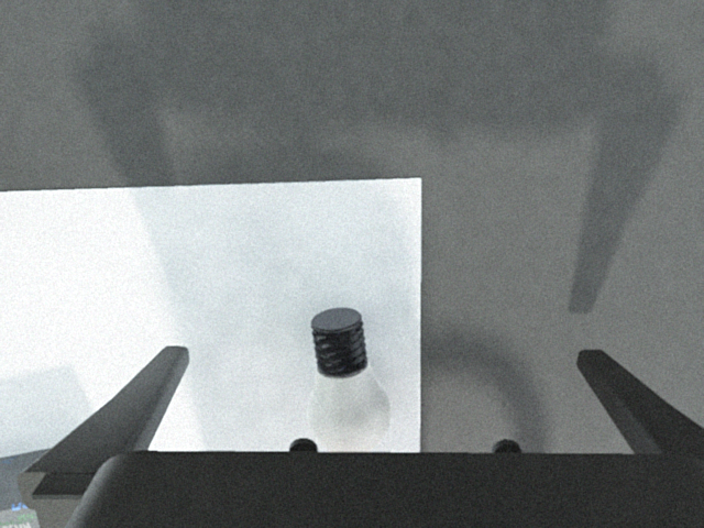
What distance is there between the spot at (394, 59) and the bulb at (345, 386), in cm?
8.2 centimeters
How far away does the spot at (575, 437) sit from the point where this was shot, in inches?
6.7 inches
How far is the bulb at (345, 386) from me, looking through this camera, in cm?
14.2 centimeters
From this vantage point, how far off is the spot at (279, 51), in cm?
13.3 centimeters
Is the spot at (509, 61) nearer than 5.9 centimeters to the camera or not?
no
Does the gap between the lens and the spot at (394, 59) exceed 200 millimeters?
no
